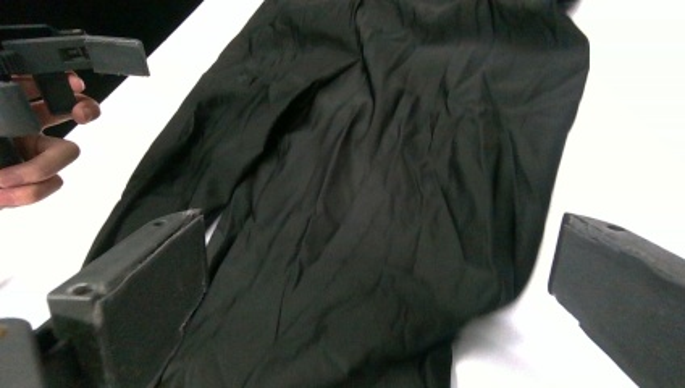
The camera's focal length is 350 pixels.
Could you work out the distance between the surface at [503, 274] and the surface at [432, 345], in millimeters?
It's about 41 millimeters.
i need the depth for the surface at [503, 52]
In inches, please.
It's roughly 8.8 inches from the lens.
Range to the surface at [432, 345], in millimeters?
It's 139 millimeters away.
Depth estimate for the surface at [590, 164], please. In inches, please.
The depth is 6.5 inches.
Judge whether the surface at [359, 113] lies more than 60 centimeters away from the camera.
nope
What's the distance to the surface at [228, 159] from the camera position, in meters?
Depth: 0.276 meters.
